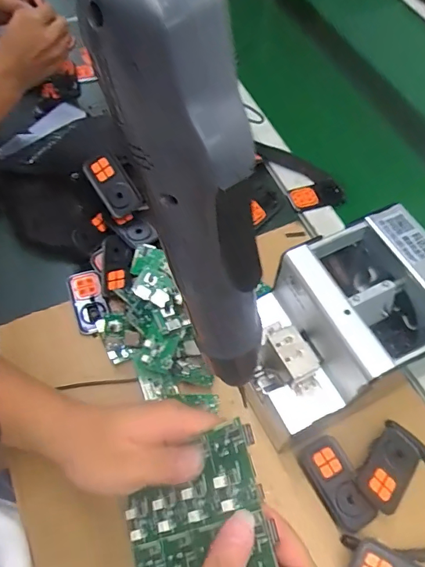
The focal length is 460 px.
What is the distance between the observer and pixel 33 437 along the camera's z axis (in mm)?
330

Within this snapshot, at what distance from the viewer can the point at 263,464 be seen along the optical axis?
422 millimetres

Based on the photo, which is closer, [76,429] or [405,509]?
[76,429]

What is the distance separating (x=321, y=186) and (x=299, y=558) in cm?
47.2

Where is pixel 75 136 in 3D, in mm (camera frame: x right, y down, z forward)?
(-161, -172, 534)

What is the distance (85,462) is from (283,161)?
0.476 m

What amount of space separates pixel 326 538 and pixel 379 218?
0.932 feet

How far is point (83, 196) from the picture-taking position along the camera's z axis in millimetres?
540

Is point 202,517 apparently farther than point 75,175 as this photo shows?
No

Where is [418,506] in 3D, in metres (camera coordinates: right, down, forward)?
(0.183, 0.198, 0.404)

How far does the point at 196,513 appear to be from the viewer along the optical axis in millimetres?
297

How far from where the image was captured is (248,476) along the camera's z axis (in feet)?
0.930

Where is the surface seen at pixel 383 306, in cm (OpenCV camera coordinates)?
(14.7, 2.0, 39.3)

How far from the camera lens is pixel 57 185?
1.773 feet

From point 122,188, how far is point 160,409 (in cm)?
28.4

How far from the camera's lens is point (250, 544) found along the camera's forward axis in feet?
0.856

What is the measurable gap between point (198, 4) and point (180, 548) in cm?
31.3

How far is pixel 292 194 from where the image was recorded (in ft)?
1.970

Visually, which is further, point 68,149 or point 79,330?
point 68,149

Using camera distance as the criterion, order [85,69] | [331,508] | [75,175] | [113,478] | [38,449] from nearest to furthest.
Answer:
[113,478], [38,449], [331,508], [75,175], [85,69]

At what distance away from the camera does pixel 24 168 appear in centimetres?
53.9

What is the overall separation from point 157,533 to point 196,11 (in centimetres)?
32.1

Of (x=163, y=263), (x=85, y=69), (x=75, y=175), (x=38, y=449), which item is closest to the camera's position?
(x=38, y=449)
